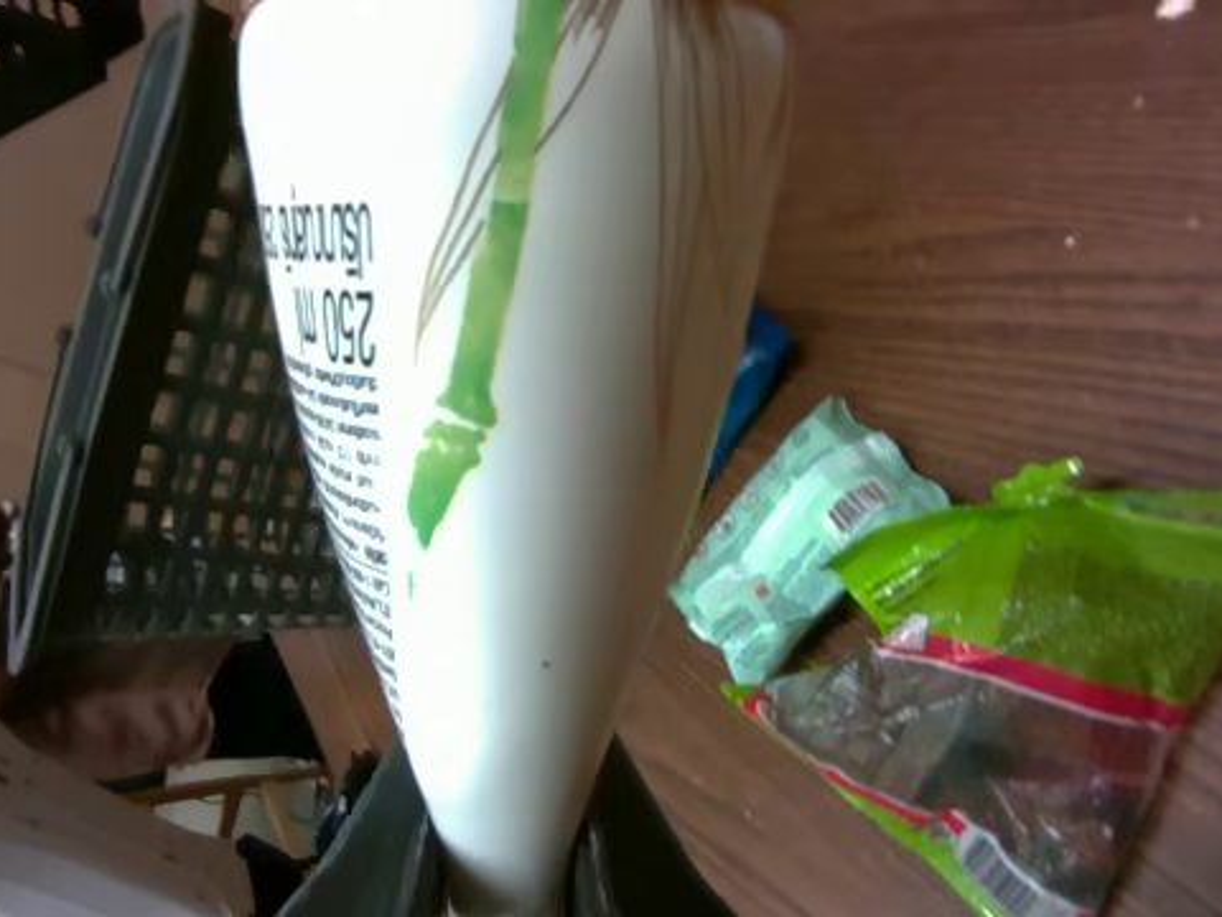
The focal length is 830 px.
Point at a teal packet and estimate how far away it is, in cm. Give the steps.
Position in the image: (833, 487)
Edge pixels: (698, 634), (893, 444)
Size in the image = √((893 − 698)² + (634 − 444)²) = 272 px
Real size ≈ 11.9 cm
Distance = focal length × real size ÷ size in the image = 830 × 11.9 ÷ 272 = 36.3 cm
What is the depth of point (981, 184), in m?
0.349
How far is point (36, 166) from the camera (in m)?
0.860
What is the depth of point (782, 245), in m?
0.433
